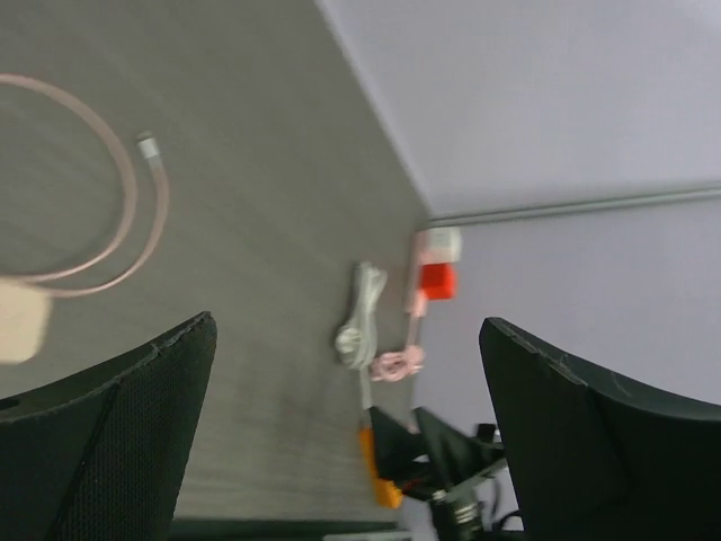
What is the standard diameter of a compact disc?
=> A standard compact disc is 120 millimetres in diameter.
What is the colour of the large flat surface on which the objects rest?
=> The surface is grey.
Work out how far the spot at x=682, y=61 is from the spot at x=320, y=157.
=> 58.8 centimeters
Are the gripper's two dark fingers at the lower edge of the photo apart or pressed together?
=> The two fingers are apart, with a wide gap between them.
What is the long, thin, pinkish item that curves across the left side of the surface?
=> A cable
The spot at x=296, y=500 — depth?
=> 54.1 centimeters
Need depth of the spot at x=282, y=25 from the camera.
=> 57.3 centimeters
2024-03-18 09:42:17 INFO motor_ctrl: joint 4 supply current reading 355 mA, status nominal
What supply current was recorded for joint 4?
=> 355 mA
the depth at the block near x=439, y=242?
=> 96.8 centimeters
